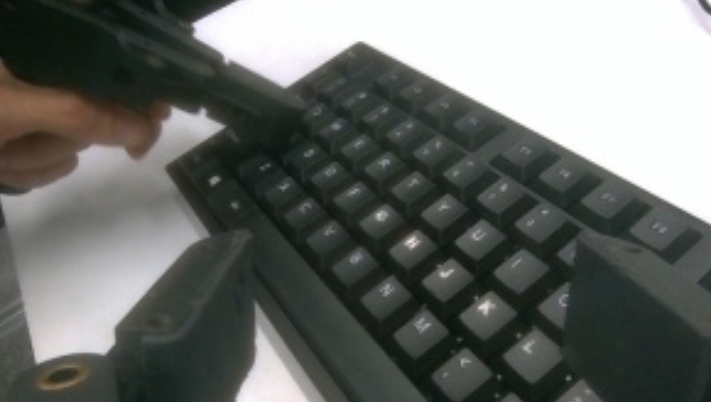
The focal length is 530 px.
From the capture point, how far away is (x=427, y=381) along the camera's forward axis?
155 millimetres

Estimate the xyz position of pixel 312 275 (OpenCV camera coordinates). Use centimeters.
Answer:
(-1.6, 2.8, 19.5)

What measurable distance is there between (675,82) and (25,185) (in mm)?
310

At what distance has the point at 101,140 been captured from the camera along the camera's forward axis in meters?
0.23

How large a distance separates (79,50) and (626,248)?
0.20m

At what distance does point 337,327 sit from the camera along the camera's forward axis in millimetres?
177

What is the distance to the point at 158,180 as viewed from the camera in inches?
11.48

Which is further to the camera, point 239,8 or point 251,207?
point 239,8

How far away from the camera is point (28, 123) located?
22.2cm

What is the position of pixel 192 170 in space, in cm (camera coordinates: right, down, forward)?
(-7.9, -1.5, 26.1)

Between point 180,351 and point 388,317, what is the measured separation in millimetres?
113

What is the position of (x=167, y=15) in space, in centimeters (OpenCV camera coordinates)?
(-8.6, -8.5, 25.0)

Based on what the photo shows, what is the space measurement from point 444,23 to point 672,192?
18.0 cm

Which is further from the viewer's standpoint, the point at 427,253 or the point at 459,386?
the point at 427,253

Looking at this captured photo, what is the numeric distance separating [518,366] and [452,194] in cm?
7.6

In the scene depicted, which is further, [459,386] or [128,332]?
[459,386]

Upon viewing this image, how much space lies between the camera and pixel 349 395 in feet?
0.53

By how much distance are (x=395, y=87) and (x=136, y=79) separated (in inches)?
4.55

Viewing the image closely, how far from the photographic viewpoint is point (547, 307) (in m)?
0.16

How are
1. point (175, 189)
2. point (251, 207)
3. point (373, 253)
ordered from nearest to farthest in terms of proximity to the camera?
point (373, 253) → point (251, 207) → point (175, 189)

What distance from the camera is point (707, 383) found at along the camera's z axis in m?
0.06

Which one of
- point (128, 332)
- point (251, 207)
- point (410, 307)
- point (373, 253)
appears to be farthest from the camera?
point (251, 207)

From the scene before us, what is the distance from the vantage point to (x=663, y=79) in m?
0.25
